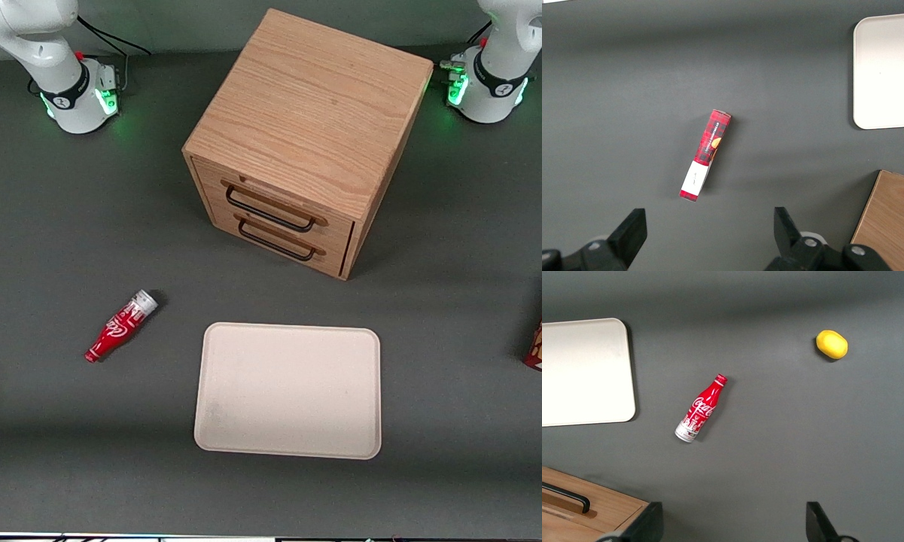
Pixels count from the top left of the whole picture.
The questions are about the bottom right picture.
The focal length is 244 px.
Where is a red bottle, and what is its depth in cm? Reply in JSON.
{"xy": [701, 409], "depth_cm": 59.7}
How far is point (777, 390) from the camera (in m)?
0.64
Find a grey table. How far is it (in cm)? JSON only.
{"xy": [794, 448], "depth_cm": 65.5}
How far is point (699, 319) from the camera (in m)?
0.62
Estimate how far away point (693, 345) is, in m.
0.63
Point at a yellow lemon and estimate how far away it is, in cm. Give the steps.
Position in the image: (832, 344)
Edges: (818, 335), (846, 353)
Size in pixels = √((846 − 818)² + (353 − 335)²) = 33 px
Physical size ≈ 8.3 cm
Distance = focal length × physical size / size in pixels = 244 × 8.3 / 33 = 61.4 cm
